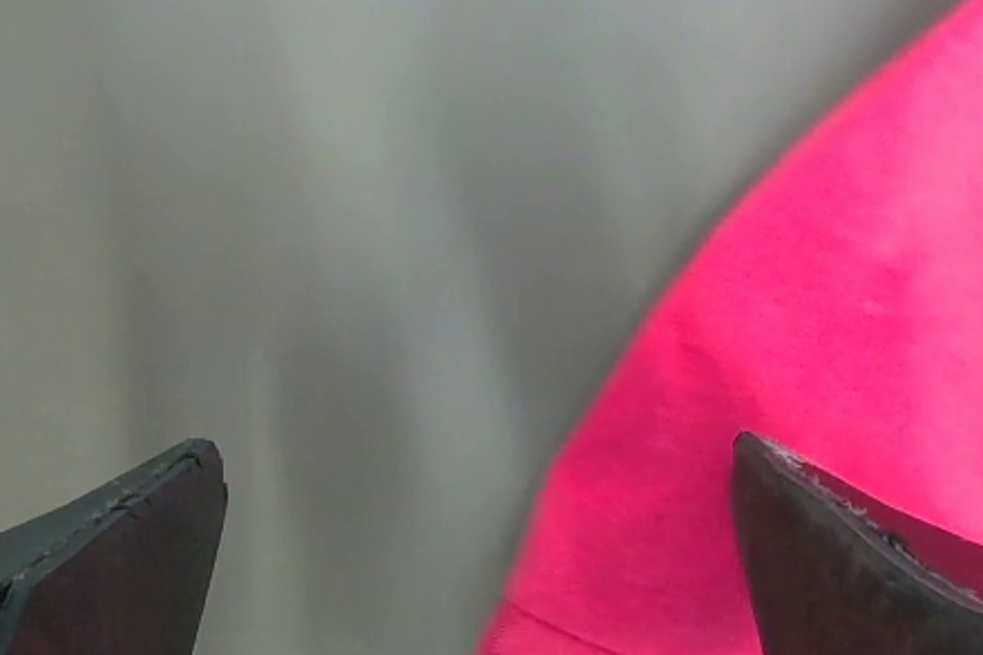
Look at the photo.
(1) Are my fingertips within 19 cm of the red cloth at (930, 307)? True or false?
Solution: True
